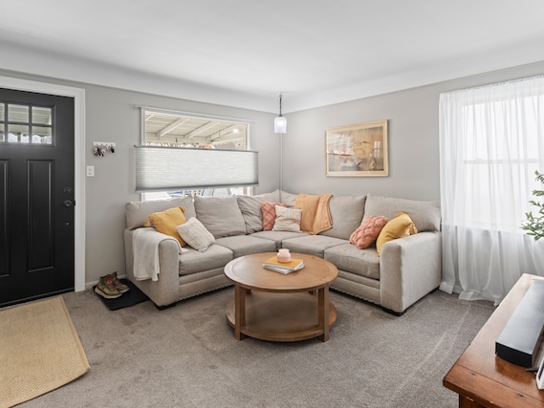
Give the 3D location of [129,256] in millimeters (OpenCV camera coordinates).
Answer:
(-1597, 589, 3456)

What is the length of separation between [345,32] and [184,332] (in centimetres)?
279

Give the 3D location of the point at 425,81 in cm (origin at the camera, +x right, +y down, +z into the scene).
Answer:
(172, -137, 359)

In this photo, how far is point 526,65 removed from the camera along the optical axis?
117 inches

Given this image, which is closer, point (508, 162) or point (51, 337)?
point (51, 337)

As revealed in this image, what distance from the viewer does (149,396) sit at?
5.79 feet

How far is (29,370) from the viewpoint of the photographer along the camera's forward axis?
1962mm

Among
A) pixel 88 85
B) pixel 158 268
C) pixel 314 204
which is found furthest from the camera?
pixel 314 204

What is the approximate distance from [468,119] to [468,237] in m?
1.21

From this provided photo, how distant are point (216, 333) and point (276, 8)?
2468 mm

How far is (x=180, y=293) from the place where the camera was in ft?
9.75

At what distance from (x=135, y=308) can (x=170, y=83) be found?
2.65 metres

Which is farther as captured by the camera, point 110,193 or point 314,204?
point 314,204

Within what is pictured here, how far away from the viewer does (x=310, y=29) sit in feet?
8.43

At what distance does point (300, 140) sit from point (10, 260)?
13.0 feet

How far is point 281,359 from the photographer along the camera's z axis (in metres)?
2.14

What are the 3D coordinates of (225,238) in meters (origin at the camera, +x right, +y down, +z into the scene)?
(-0.59, 0.43, 3.93)

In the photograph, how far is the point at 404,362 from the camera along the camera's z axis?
2.13m

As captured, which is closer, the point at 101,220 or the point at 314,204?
the point at 101,220

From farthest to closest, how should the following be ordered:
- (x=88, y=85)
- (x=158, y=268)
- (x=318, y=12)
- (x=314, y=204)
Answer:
(x=314, y=204), (x=88, y=85), (x=158, y=268), (x=318, y=12)

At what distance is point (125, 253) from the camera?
3608 mm

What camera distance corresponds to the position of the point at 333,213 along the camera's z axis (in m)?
4.12

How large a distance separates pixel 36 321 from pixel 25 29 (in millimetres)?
2422
